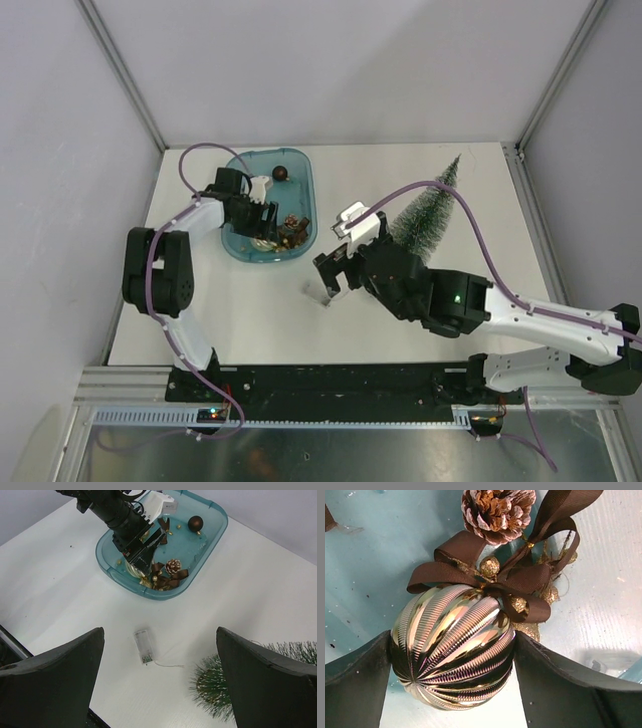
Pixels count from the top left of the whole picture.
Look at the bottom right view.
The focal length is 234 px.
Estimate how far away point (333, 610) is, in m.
0.159
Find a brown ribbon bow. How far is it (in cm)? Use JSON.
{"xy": [526, 577], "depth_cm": 16.0}
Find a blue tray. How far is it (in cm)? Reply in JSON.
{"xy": [354, 582], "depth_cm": 15.7}
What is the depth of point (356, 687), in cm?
9.0
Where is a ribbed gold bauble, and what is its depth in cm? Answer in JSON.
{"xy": [452, 661], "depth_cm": 11.0}
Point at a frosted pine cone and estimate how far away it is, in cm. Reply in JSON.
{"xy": [498, 502], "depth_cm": 13.4}
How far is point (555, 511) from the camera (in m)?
0.142
